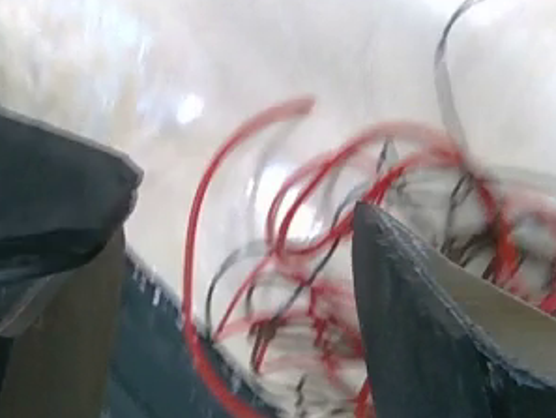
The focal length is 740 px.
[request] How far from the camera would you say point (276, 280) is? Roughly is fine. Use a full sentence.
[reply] The range from the camera to point (276, 280) is 31 cm.
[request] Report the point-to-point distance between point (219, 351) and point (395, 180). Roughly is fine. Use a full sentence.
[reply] Between point (219, 351) and point (395, 180), the distance is 10 cm.
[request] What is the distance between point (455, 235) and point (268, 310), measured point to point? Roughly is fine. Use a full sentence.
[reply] distance from point (455, 235) to point (268, 310) is roughly 8 cm
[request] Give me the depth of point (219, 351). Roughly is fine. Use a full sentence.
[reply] From the viewpoint of this photo, point (219, 351) is 32 cm away.
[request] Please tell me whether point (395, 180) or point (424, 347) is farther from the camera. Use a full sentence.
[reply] Comparing how far point (395, 180) and point (424, 347) are from the camera, the farther is point (395, 180).
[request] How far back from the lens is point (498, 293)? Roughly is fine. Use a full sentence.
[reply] From the viewpoint of this photo, point (498, 293) is 10 cm away.
